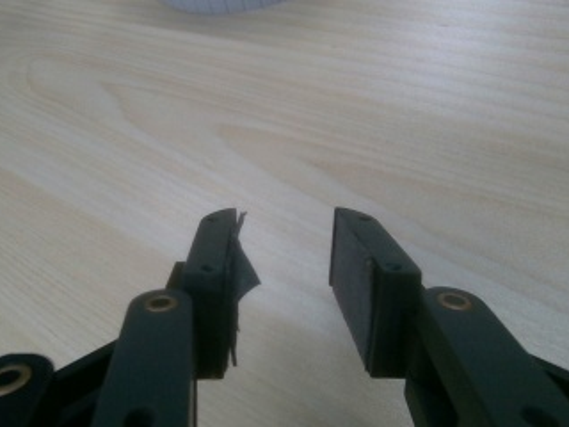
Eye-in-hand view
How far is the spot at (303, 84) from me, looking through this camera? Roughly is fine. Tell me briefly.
18 cm or so.
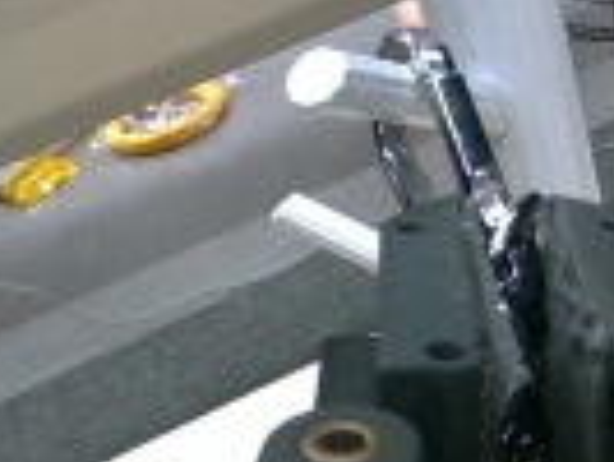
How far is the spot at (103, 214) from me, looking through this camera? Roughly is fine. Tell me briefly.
206 cm or so.
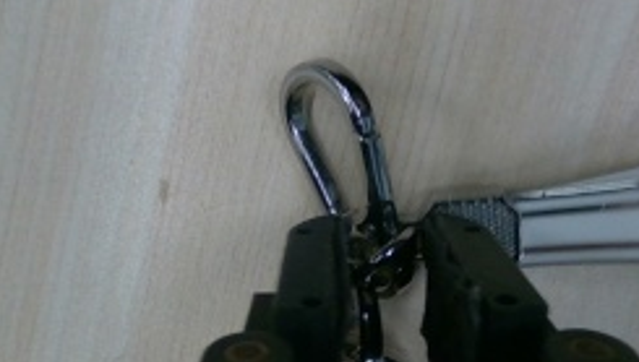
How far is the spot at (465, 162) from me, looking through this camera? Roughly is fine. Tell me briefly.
11 cm or so.
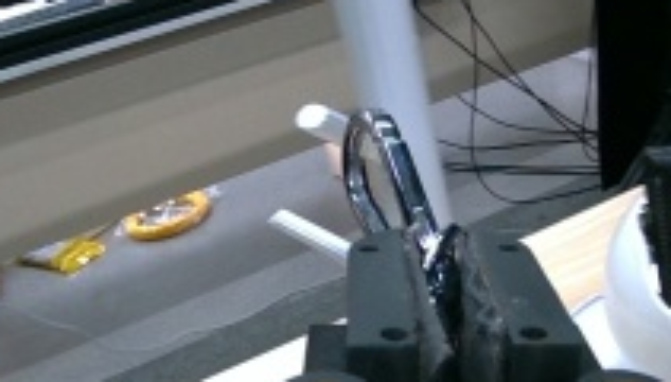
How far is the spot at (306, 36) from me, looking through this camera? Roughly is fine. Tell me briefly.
156 cm or so.
